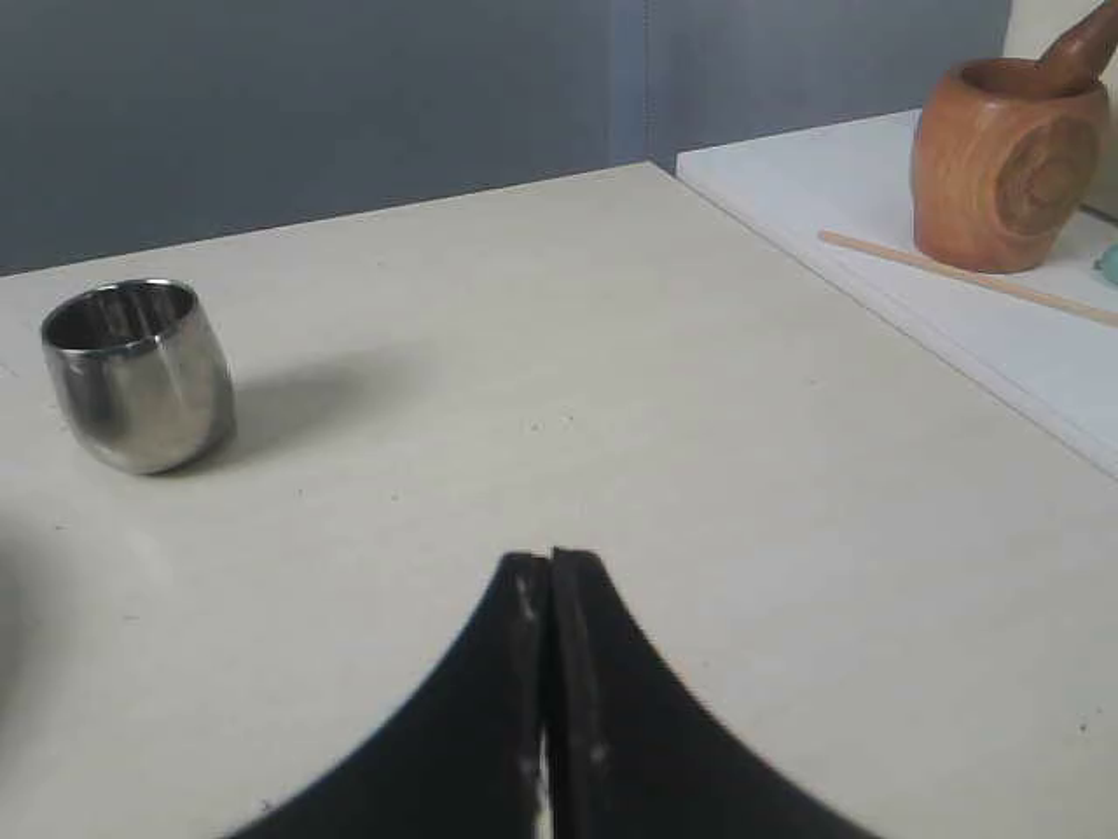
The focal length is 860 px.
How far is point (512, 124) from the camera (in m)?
0.790
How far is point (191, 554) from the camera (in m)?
0.372
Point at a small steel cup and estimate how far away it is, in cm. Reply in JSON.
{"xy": [140, 376], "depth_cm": 38.2}
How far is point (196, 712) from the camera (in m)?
0.308
